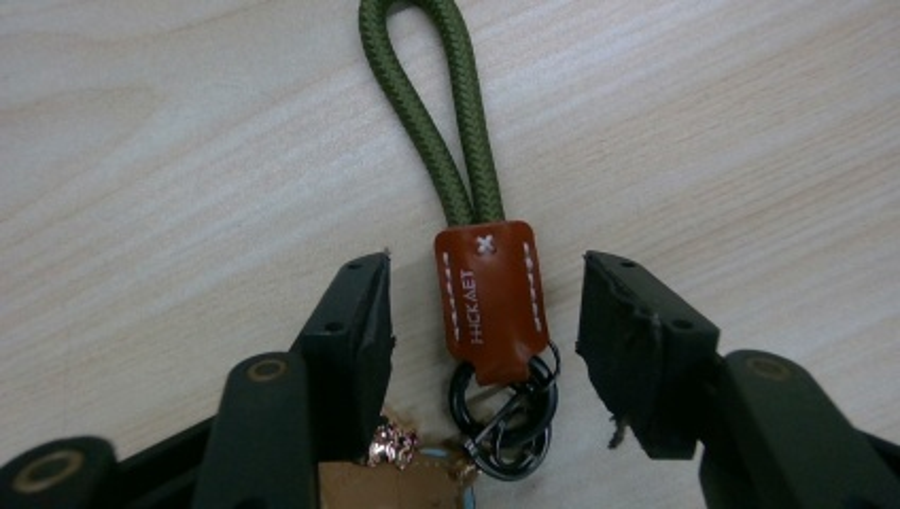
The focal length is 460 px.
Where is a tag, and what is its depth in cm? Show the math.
Pixel: (485, 253)
Edges: (483, 226), (502, 382)
Size in the image = √((502 - 483)² + (382 - 226)²) = 157 px
True size ≈ 3.9 cm
Depth = focal length × true size / size in the image = 460 × 3.9 / 157 = 11.4 cm
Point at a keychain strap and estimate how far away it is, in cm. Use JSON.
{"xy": [468, 211], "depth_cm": 12.1}
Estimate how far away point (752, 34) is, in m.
0.126
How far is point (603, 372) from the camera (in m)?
0.088
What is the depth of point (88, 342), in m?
0.120
